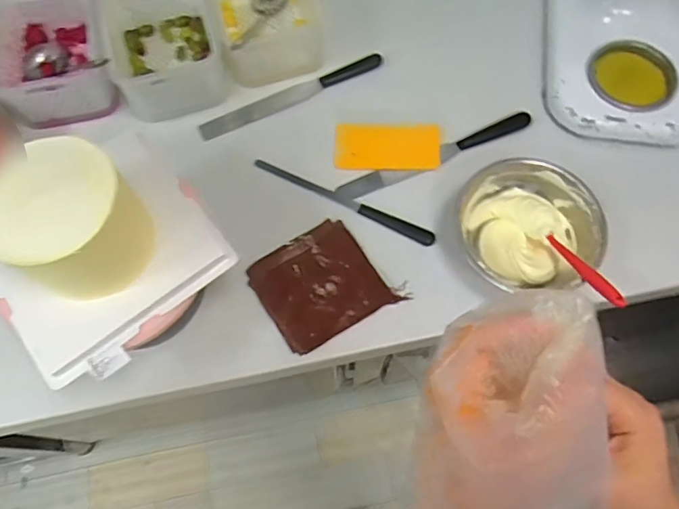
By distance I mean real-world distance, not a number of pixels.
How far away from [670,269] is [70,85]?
0.89 m

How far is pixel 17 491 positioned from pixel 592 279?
55.41 inches

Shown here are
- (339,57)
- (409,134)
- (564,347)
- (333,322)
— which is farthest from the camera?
(339,57)

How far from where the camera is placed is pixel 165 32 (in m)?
0.86

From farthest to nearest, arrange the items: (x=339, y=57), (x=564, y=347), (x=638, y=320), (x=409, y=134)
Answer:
1. (x=638, y=320)
2. (x=339, y=57)
3. (x=409, y=134)
4. (x=564, y=347)

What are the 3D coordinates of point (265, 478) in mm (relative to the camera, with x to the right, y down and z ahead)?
(-185, 559, 1336)

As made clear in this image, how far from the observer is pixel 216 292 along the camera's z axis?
728 millimetres

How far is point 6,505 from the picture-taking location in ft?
4.30

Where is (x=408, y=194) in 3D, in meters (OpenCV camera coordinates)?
(0.100, -0.087, 0.783)

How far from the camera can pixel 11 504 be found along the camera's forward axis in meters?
1.31

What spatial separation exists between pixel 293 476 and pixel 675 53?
46.47 inches

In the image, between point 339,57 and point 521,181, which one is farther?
point 339,57

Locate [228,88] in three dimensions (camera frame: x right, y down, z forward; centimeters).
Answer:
(-17.2, -25.7, 82.9)

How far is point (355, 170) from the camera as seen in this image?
0.80 metres

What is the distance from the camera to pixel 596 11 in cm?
85.3

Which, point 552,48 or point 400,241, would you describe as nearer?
point 400,241

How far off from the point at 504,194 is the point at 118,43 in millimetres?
612

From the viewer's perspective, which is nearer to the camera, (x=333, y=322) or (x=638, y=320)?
(x=333, y=322)

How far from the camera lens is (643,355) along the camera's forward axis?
52.58 inches

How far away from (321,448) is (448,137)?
859 millimetres

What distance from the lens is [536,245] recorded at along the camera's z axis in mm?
719

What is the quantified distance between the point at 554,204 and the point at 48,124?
748mm

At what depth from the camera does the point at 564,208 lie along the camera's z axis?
73.4 cm
